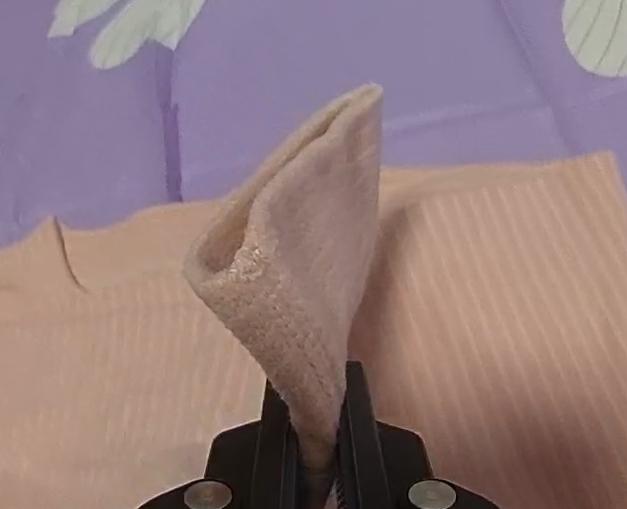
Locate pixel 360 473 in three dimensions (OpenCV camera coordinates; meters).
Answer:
(0.007, 0.031, 0.082)

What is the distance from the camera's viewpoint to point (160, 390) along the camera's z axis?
0.20 m

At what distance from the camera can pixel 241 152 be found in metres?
0.26

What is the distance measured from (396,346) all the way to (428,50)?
0.479ft

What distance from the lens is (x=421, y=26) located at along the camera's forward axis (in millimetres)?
269

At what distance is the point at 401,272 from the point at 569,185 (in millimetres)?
67

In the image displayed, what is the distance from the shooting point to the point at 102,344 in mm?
216

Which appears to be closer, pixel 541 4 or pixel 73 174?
pixel 541 4

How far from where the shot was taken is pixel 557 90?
0.767ft

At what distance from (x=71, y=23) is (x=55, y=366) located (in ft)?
0.88

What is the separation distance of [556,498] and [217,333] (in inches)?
4.83

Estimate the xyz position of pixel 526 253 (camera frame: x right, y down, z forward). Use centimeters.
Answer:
(7.0, 0.0, 19.0)

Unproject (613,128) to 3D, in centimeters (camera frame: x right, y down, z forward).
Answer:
(12.0, -4.9, 21.6)

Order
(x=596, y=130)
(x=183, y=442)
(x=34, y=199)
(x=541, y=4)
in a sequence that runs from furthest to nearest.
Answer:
1. (x=34, y=199)
2. (x=541, y=4)
3. (x=596, y=130)
4. (x=183, y=442)

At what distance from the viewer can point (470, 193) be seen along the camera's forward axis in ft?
0.67

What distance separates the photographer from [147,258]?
23.3 cm

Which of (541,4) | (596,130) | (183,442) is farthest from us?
(541,4)

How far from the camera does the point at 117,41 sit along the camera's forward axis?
0.34 m

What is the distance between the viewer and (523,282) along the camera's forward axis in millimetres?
185

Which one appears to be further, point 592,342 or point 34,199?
point 34,199

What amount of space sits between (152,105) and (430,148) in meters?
0.15

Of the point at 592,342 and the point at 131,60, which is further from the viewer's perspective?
the point at 131,60

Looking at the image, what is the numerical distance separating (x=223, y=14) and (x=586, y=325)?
250mm
